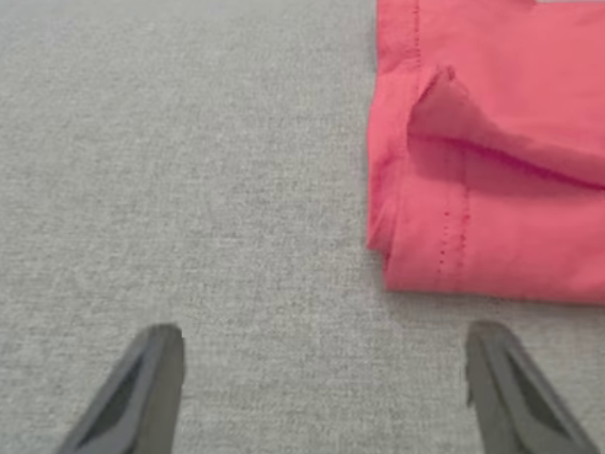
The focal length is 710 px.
A string stretched from pixel (95, 325) to pixel (64, 371) would measure 1.5 cm.
A string stretched from pixel (441, 377) to pixel (268, 170) would measure 9.5 cm.
A string stretched from pixel (245, 5) to pixel (604, 220) would measure 23.8 cm.
From where the picture was taken, pixel (595, 235) is about 18.1 cm away.
Pixel (268, 170) appears at a camera distance of 22.9 cm.
